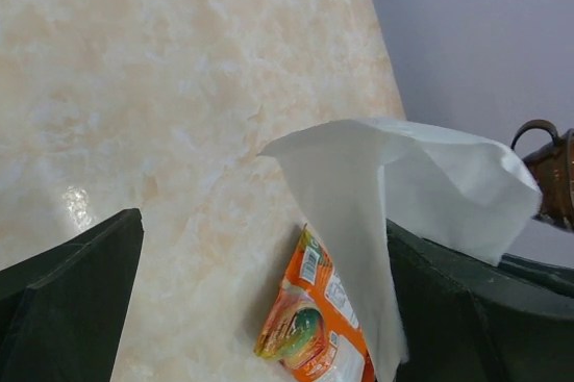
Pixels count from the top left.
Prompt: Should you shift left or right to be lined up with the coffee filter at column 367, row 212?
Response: right

